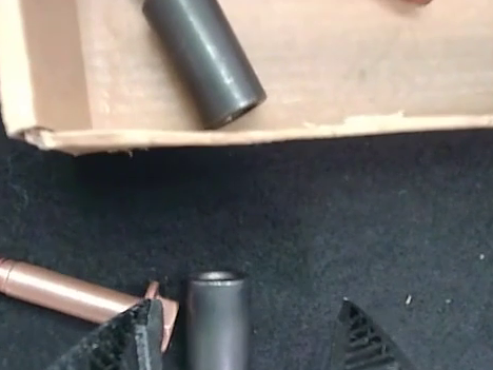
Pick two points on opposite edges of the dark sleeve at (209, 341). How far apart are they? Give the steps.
Real span ≈ 1.7 cm
Edge pixels: (185, 341), (248, 341)
Span in pixels = 248 - 185 = 63 px
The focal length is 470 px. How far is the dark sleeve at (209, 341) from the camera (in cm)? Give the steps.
Distance = focal length * real span / span in pixels = 470 * 1.7 / 63 = 12.7 cm
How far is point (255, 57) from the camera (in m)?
0.122
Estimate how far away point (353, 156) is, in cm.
12.8
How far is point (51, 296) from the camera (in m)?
0.128
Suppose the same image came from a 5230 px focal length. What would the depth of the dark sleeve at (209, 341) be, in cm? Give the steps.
Distance = focal length * real span / span in pixels = 5230 * 1.7 / 63 = 141.1 cm
